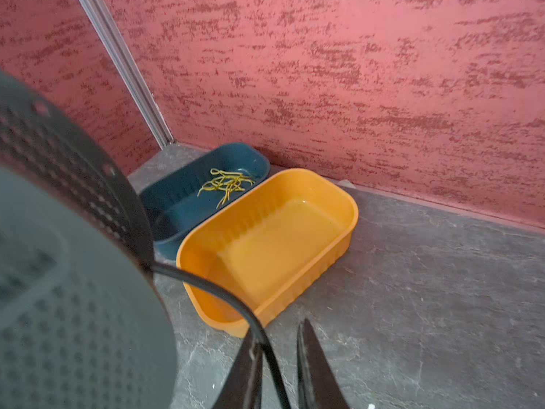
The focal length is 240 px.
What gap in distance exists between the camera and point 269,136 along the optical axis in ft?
1.725

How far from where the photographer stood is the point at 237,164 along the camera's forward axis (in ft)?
1.758

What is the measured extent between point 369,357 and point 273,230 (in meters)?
0.214

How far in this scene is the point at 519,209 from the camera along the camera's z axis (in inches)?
13.65

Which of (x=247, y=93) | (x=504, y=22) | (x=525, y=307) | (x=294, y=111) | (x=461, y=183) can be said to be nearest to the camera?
(x=504, y=22)

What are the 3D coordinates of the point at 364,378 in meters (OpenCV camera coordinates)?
(0.098, 0.172, 0.265)

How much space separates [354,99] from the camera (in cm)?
36.9

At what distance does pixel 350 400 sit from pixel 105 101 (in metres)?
0.751

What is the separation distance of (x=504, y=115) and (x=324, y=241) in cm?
26.8

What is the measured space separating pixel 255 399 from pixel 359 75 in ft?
1.230

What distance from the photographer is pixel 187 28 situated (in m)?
0.454

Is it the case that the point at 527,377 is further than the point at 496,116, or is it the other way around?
the point at 496,116

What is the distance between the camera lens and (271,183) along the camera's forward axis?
16.35 inches

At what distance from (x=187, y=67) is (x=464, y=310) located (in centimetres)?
61.5

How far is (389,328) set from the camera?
0.291 meters

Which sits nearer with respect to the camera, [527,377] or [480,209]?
[527,377]

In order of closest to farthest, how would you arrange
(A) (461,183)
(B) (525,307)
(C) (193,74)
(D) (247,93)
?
(B) (525,307) < (A) (461,183) < (D) (247,93) < (C) (193,74)

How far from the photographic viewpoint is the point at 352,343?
289 mm

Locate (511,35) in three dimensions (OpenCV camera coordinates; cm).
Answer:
(24.2, -16.1, 23.8)

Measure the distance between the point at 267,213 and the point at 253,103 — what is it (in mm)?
212

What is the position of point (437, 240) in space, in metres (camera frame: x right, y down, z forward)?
(0.237, 0.048, 0.351)

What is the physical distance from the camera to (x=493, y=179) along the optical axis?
1.112ft

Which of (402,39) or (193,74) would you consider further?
(193,74)
